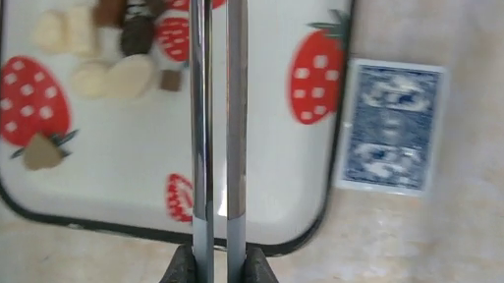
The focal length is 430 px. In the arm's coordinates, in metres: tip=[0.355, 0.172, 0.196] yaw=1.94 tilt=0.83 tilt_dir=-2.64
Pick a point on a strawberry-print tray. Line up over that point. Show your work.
Strawberry-print tray: at (116, 190)
Spot straight below the gripper: (262, 212)
Offset right in the image ≈ -0.116 m
Offset up in the image ≈ 0.017 m
Image right, in the arm's axes = (cos(yaw), sin(yaw)) = (cos(1.94), sin(1.94)) = (-0.361, 0.933)
Image up, in the arm's axes = (-sin(yaw), cos(yaw)) = (-0.933, -0.361)
Move = offset right × image right + offset up × image up = -0.116 × (-0.361, 0.933) + 0.017 × (-0.933, -0.361) = (0.026, -0.114) m
Goal = tip + move = (0.355, 0.172) + (0.026, -0.114) = (0.381, 0.058) m
Distance to move = √(0.026² + (-0.114)²) = 0.117 m
Already lined up (within 0.02 m)? 0.117 ≥ 0.02, so no
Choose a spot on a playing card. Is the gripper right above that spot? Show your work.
Playing card: at (394, 103)
Spot straight below the gripper: (262, 212)
Offset right in the image ≈ 0.091 m
Offset up in the image ≈ 0.077 m
Image right, in the arm's axes = (cos(yaw), sin(yaw)) = (cos(1.94), sin(1.94)) = (-0.361, 0.933)
Image up, in the arm's axes = (-sin(yaw), cos(yaw)) = (-0.933, -0.361)
Move = offset right × image right + offset up × image up = 0.091 × (-0.361, 0.933) + 0.077 × (-0.933, -0.361) = (-0.105, 0.057) m
Goal = tip + move = (0.355, 0.172) + (-0.105, 0.057) = (0.250, 0.229) m
Distance to move = √((-0.105)² + 0.057²) = 0.119 m
Lined up (within 0.02 m)? 0.119 ≥ 0.02, so no
